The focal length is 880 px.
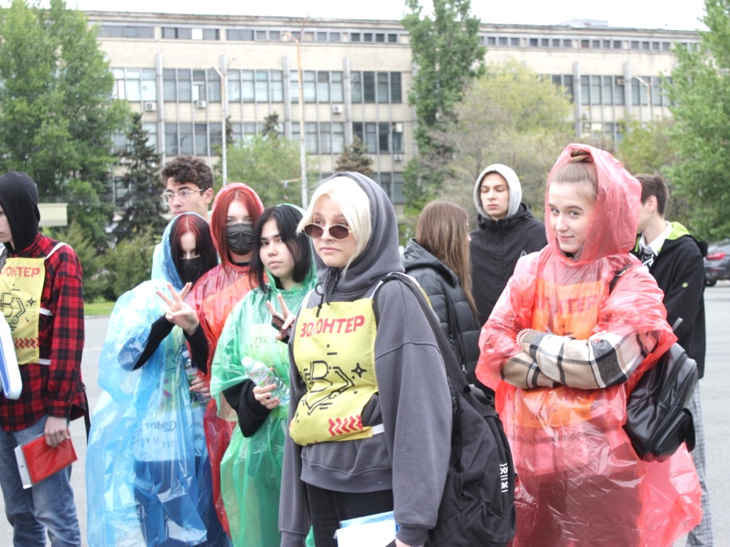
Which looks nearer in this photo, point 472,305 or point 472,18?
point 472,305

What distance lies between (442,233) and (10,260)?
2.40 m

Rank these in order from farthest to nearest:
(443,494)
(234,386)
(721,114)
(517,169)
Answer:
(517,169)
(721,114)
(234,386)
(443,494)

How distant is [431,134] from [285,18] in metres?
20.3

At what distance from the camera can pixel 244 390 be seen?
4.07m

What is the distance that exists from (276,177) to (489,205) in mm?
47065

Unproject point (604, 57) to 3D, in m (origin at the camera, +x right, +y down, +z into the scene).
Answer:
(20.08, -18.13, 73.78)

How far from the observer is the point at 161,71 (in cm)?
6454

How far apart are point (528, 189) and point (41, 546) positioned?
42.2 meters

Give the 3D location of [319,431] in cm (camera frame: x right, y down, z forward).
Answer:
(-15, 53, 294)

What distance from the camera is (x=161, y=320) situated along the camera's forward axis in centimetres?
455

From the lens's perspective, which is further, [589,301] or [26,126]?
[26,126]

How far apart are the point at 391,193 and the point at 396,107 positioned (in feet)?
22.4

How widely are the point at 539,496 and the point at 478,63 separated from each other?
65.4 m

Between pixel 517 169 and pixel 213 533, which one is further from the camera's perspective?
pixel 517 169

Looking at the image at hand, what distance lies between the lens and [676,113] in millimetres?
32767

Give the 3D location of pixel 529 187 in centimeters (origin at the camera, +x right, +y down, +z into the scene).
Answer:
(837, -442, 4482)

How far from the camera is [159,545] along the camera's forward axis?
4.46 m

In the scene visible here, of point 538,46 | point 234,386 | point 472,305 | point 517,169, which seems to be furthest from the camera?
point 538,46

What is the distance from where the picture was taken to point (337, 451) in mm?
2922

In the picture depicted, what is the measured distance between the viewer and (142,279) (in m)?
42.1

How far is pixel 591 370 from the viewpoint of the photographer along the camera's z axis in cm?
325

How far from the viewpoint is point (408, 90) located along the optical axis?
2734 inches
